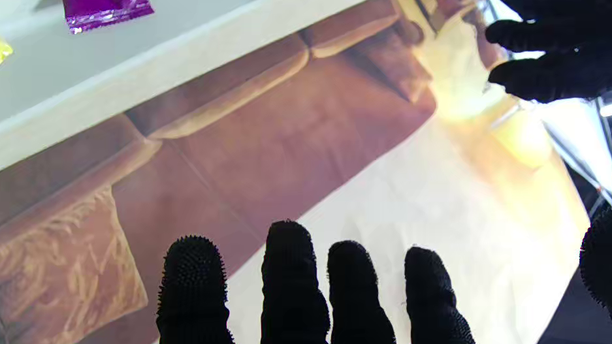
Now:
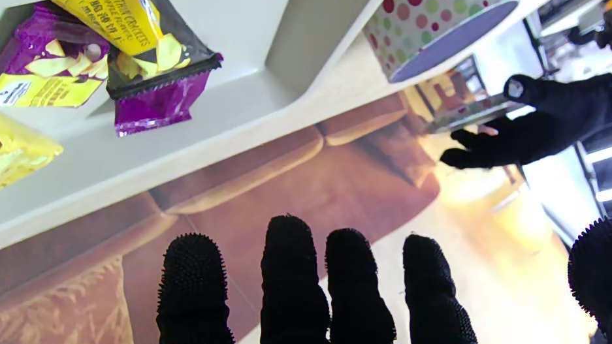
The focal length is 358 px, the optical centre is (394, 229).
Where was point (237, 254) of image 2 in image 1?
[229, 179]
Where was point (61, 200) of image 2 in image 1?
[24, 112]
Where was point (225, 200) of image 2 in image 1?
[210, 123]
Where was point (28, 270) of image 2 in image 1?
[16, 203]
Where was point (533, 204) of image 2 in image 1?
[534, 121]
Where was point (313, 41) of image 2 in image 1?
out of view
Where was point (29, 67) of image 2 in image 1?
out of view
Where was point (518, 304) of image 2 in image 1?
[516, 221]
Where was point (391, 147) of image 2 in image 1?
[383, 58]
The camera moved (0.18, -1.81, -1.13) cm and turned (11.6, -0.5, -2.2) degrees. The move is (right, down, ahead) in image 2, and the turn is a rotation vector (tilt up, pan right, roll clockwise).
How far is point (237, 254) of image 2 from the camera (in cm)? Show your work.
Same point in image 1: (229, 179)
Lens distortion: small
Without the rotation = (229, 179) rotated by (-11.6, 0.5, 2.2) degrees = (235, 246)
Disparity in y = 246 - 254 = -8 px, too small to triangulate
Depth: about 76.6 cm
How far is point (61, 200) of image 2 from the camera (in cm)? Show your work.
Same point in image 1: (24, 112)
Lens distortion: too large to triangulate
Depth: about 26.6 cm
